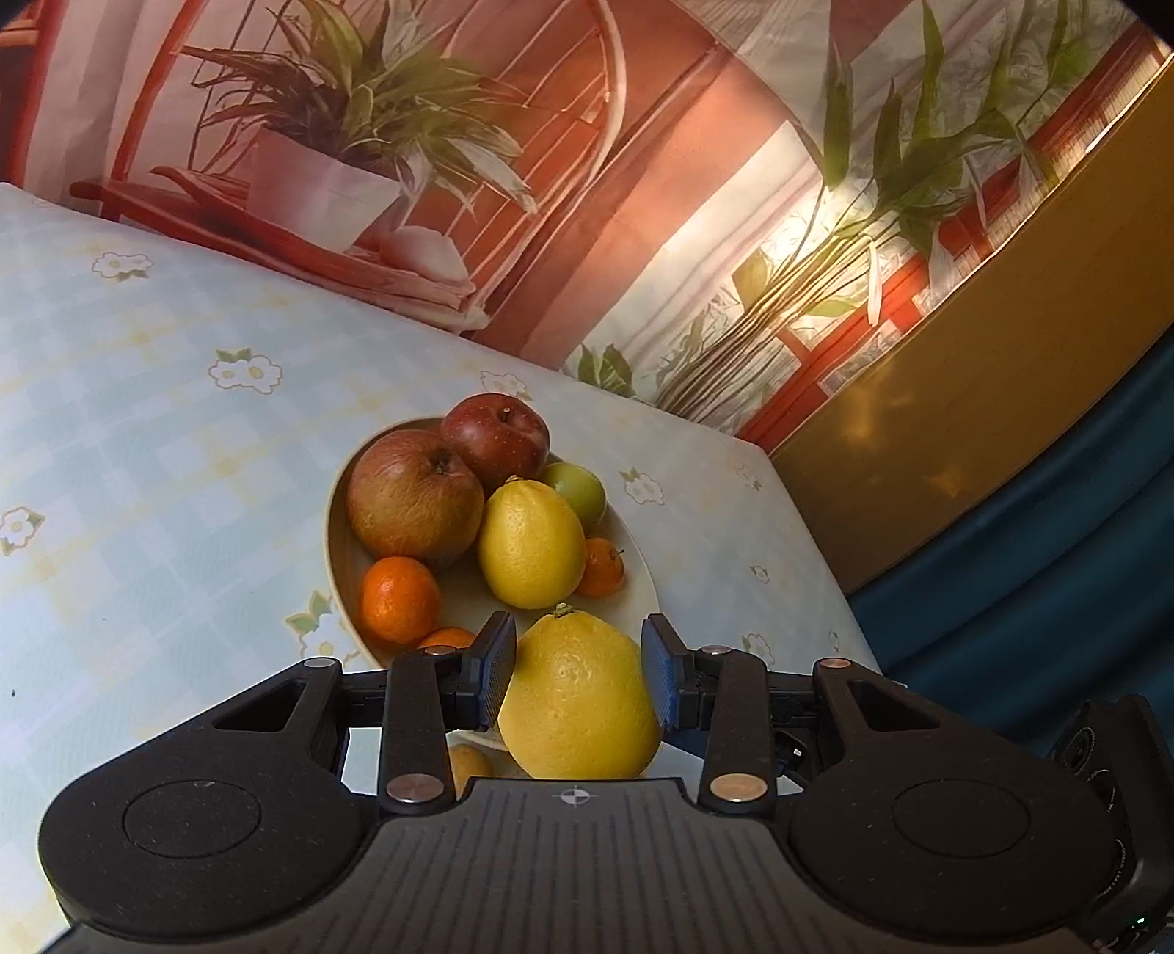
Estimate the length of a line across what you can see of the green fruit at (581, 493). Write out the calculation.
Real span ≈ 4.1 cm
Edges: (554, 463), (601, 516)
Span in pixels = sqrt((601 - 554)^2 + (516 - 463)^2) = 71 px
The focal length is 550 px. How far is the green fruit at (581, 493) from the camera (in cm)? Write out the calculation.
Distance = focal length * real span / span in pixels = 550 * 4.1 / 71 = 31.8 cm
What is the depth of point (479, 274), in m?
0.487
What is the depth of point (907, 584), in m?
0.791
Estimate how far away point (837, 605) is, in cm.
53.8
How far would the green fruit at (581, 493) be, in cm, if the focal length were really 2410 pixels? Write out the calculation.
Distance = focal length * real span / span in pixels = 2410 * 4.1 / 71 = 139.2 cm
